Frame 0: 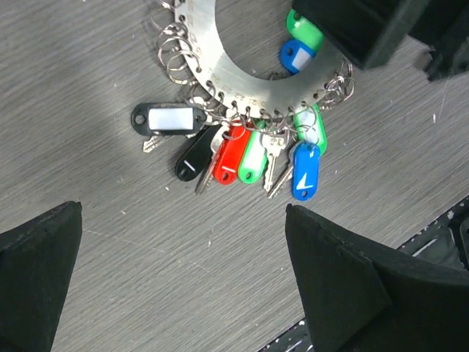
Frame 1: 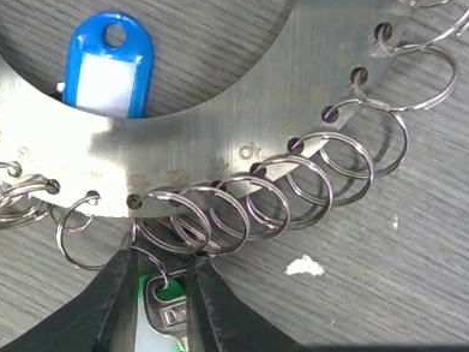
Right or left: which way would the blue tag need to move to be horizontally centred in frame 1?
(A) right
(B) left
A
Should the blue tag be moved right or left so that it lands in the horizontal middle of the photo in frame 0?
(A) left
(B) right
A
